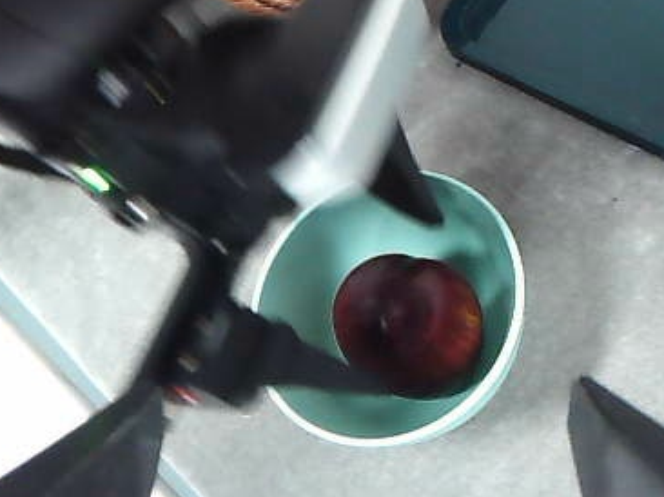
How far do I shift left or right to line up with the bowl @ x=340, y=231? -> 12 mm left
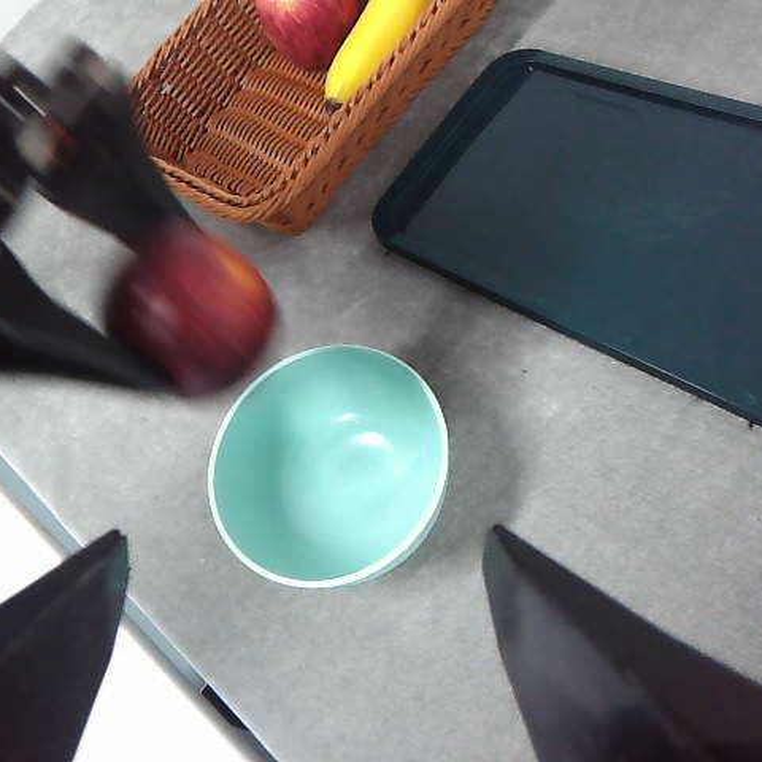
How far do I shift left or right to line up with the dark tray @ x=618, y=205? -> 171 mm right
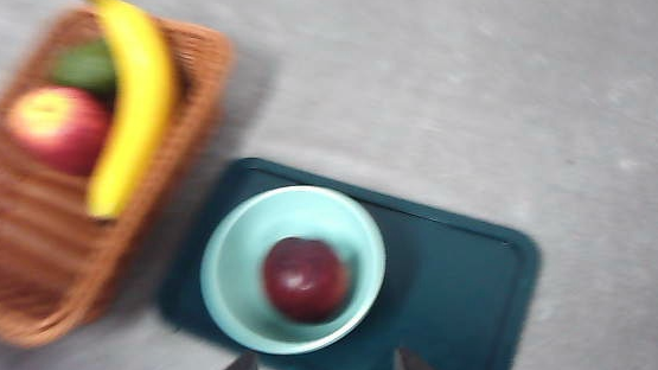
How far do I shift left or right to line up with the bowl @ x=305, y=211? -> 14 mm left
